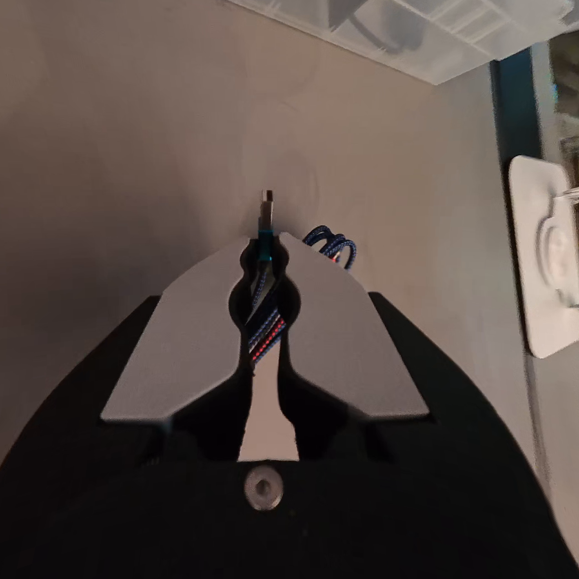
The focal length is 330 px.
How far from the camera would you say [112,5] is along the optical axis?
0.139 meters

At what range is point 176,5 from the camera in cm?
15.7

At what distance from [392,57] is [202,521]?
0.301 meters

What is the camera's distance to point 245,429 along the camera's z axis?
0.598 feet

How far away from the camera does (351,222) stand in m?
0.229

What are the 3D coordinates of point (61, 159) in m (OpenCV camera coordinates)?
(-0.099, -0.057, 0.130)

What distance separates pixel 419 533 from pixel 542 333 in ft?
1.412

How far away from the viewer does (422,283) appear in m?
0.275

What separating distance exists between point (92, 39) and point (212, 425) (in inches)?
6.87

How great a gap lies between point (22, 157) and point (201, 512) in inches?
5.84

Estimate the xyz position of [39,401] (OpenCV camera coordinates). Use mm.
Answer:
(-100, 43, 129)

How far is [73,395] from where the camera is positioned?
0.068 meters

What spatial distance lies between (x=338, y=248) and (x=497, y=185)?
281mm

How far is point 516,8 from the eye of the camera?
0.193m

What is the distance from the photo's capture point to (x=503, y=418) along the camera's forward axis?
1.127 ft

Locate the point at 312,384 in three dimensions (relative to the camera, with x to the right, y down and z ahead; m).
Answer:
(0.004, 0.020, 0.073)

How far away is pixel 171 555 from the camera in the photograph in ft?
0.152
